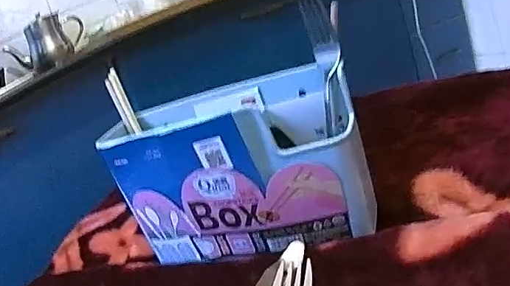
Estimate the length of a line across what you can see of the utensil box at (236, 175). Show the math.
Actual size ≈ 13.0 cm
Edges: (216, 89), (254, 253)
Apparent size = sqrt((254 - 216)^2 + (253 - 89)^2) = 168 px
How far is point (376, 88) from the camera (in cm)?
120.7
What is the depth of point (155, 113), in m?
0.36
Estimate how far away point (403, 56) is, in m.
1.26
